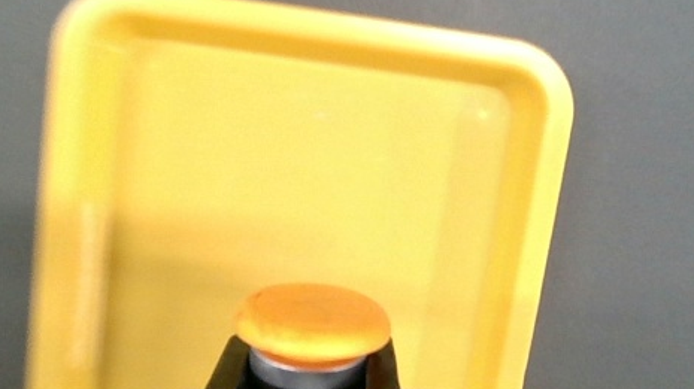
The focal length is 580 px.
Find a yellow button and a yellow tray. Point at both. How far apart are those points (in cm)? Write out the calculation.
Yellow button: pixel (309, 327), depth ≈ 13.9 cm
Yellow tray: pixel (239, 145), depth ≈ 32.1 cm
Difference across the image ≈ 7.1 cm
Depth difference = 32.1 − 13.9 = 18.2 cm
Distance = √(difference across the image² + depth difference²) = √(7.1² + 18.2²) = 19.5 cm
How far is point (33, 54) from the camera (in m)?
0.315
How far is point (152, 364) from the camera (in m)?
0.335
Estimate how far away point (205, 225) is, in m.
0.326
